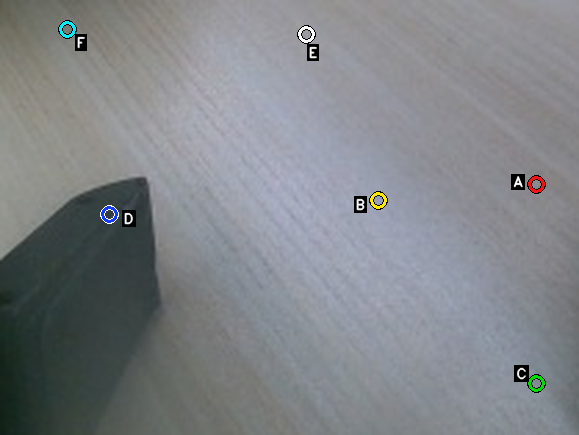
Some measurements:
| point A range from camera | 11.0 cm |
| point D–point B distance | 5.1 cm |
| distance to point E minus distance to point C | 3.4 cm |
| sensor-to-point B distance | 11.1 cm |
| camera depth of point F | 13.5 cm |
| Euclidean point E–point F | 5.3 cm |
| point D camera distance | 7.8 cm |
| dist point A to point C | 3.6 cm |
